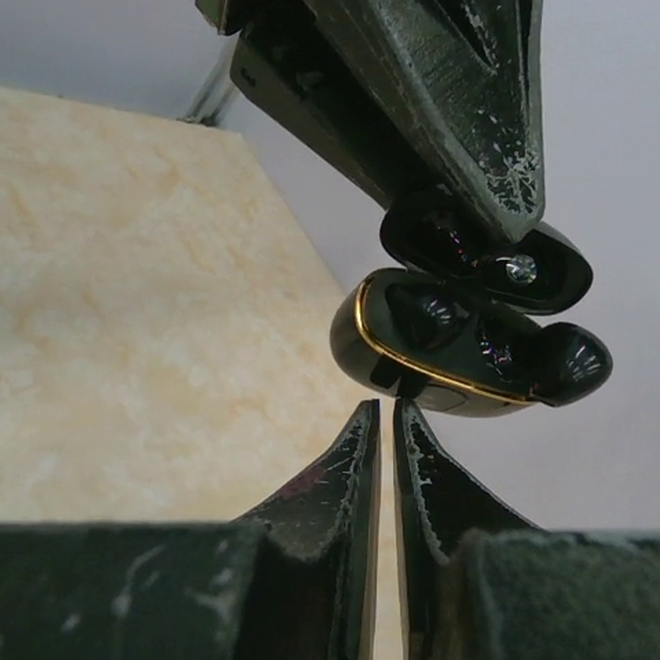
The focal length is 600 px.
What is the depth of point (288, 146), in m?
0.74
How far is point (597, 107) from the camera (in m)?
0.55
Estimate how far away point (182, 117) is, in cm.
77.9
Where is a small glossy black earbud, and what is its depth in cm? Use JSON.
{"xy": [431, 316], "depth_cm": 12.7}
